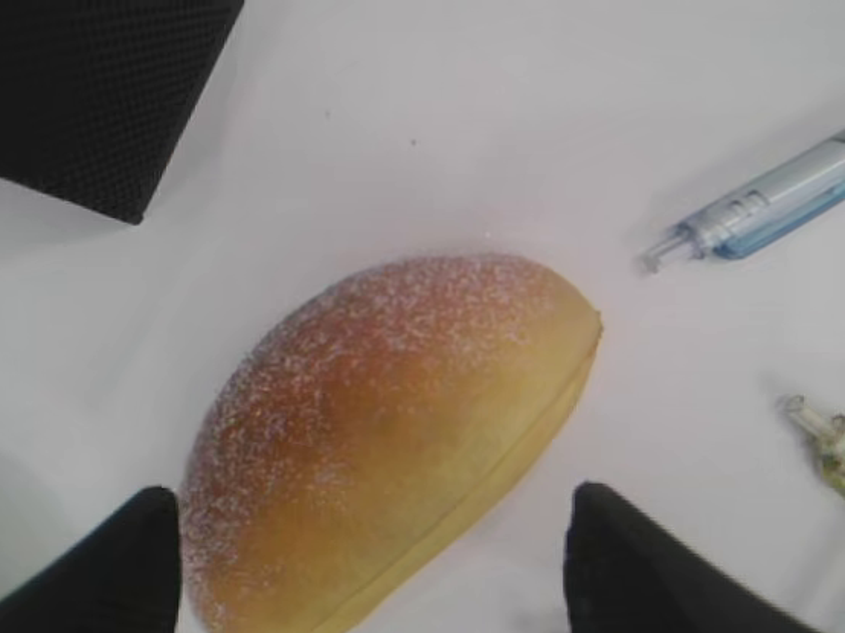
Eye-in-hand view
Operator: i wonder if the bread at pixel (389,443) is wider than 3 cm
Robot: yes
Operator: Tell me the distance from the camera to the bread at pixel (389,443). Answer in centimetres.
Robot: 14.3 cm
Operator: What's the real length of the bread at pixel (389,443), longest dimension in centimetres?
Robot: 10.4 cm
